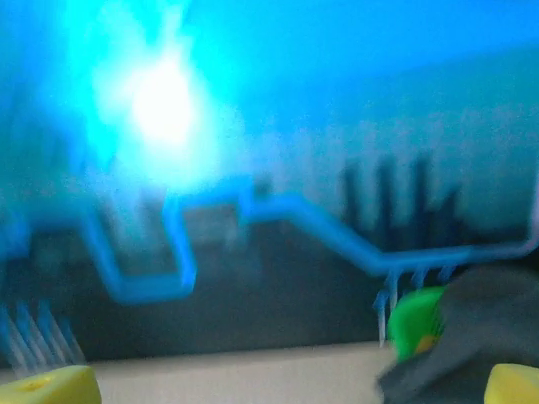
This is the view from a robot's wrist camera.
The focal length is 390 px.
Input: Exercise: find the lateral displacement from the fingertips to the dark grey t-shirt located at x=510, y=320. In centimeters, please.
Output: About 21.0 cm to the right.
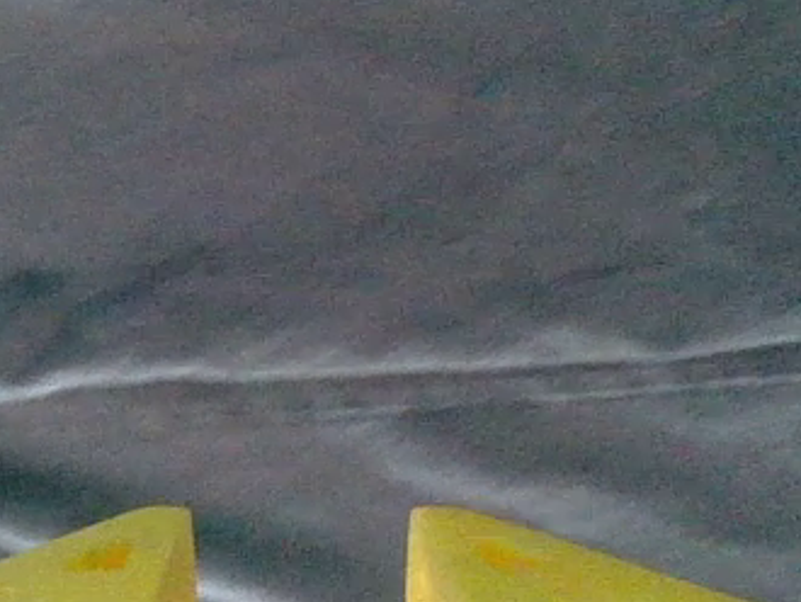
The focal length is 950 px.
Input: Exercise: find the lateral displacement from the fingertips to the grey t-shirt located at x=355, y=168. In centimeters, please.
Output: About 1.4 cm to the right.
